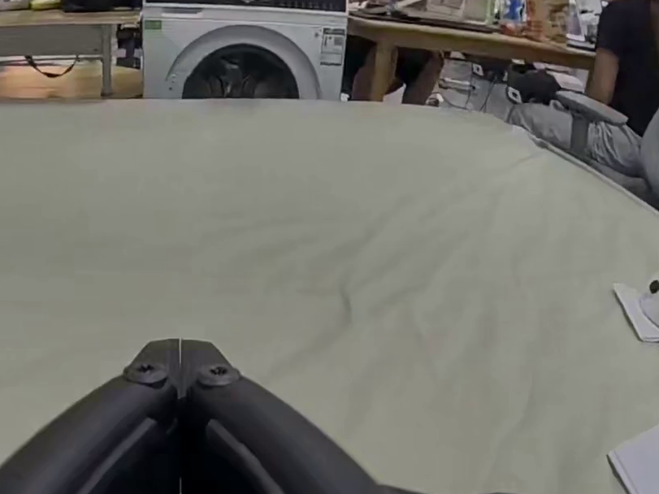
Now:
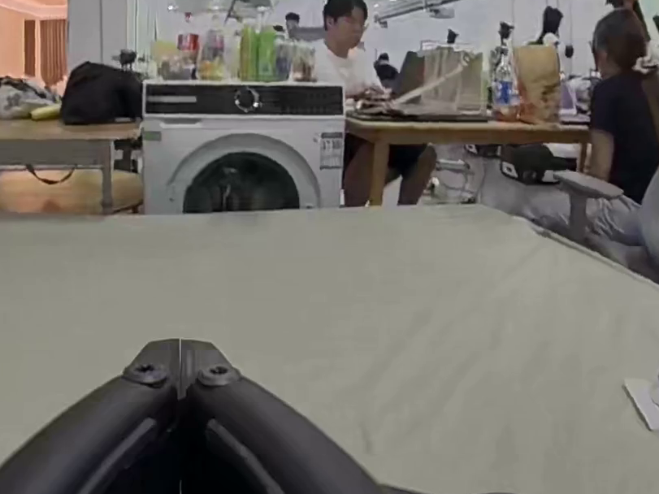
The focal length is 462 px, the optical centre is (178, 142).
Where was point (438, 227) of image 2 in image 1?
[437, 125]
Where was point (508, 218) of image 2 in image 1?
[507, 127]
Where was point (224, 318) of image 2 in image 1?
[214, 187]
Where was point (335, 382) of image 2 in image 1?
[320, 249]
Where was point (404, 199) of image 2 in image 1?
[405, 101]
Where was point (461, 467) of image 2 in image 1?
[445, 341]
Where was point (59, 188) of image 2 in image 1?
[61, 81]
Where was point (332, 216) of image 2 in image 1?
[331, 108]
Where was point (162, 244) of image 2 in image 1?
[158, 123]
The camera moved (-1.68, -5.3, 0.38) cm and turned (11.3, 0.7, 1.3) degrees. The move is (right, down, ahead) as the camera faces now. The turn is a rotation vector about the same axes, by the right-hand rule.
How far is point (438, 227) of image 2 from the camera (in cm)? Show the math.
Match in image 1: (437, 125)
Lens distortion: too large to triangulate
Depth by eye ≈ 85.3 cm
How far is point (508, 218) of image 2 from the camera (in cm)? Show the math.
Match in image 1: (507, 127)
Lens distortion: too large to triangulate
Depth by eye ≈ 87.8 cm
